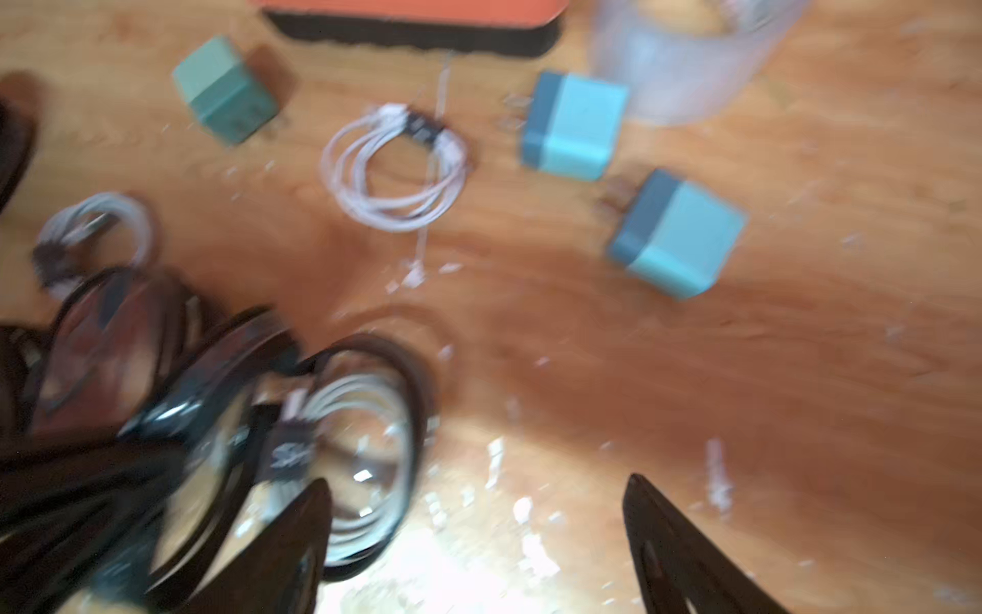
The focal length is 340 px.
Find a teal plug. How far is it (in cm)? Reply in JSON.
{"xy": [230, 101], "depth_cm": 20.5}
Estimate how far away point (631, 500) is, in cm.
9.3
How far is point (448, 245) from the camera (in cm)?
19.8
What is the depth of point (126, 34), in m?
0.260
